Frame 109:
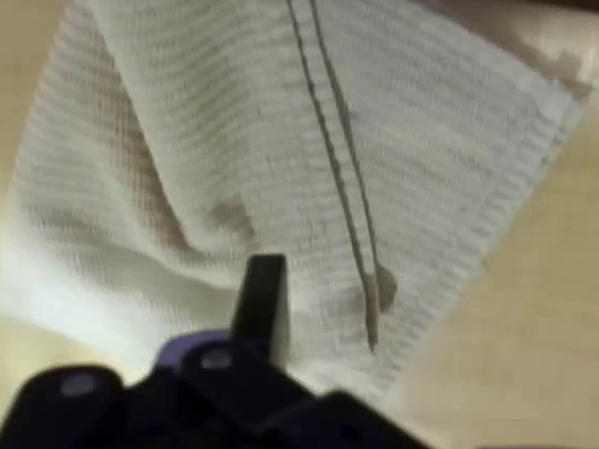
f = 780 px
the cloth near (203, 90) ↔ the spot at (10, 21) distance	101 mm.
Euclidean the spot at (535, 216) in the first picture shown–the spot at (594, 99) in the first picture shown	54 mm.
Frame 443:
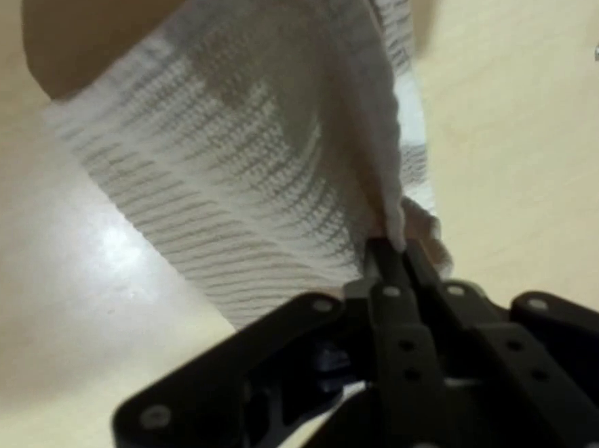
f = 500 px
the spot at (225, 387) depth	93 mm.
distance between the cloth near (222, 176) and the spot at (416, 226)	71 mm.
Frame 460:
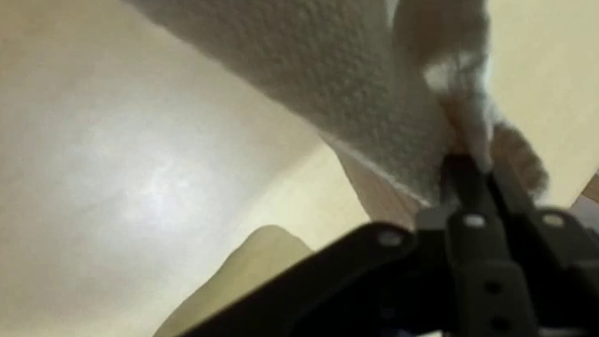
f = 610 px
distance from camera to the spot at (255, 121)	389 mm.
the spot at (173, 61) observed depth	341 mm.
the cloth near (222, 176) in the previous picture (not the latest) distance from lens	178 mm.
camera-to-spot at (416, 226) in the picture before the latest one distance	176 mm.
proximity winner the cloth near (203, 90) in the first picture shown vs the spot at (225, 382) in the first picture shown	The spot at (225, 382) in the first picture shown.
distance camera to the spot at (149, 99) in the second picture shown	169 mm.
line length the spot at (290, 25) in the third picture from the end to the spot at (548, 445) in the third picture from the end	226 mm.
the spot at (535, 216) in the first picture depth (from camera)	322 mm.
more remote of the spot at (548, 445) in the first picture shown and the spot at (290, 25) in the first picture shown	The spot at (548, 445) in the first picture shown.
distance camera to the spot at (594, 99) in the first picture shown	299 mm.
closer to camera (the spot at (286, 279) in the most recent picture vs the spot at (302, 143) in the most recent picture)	The spot at (286, 279) in the most recent picture.
